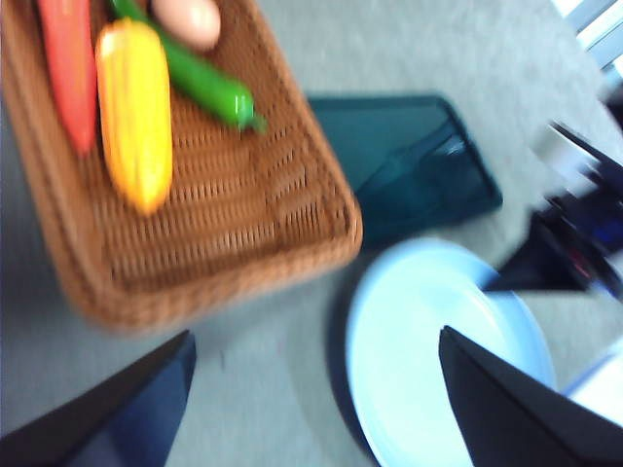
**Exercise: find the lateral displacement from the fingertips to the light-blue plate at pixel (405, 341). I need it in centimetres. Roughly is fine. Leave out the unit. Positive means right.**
7

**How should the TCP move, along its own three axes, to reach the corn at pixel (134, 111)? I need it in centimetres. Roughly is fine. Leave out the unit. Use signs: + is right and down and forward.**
[-12, -5, 19]

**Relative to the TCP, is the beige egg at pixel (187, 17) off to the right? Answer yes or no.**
no

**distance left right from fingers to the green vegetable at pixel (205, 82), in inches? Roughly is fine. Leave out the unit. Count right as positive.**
-4

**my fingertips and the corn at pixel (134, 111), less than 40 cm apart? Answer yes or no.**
yes

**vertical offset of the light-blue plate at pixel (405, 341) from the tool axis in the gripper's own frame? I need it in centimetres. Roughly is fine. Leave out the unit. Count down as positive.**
15

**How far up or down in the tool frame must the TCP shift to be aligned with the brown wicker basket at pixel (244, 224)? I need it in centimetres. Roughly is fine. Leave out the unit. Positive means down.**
4

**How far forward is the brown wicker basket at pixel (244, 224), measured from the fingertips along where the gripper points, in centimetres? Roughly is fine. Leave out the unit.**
22

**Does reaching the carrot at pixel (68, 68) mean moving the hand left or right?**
left

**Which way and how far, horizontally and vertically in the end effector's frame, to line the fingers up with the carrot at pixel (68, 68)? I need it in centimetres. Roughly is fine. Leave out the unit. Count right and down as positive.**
[-16, -7]

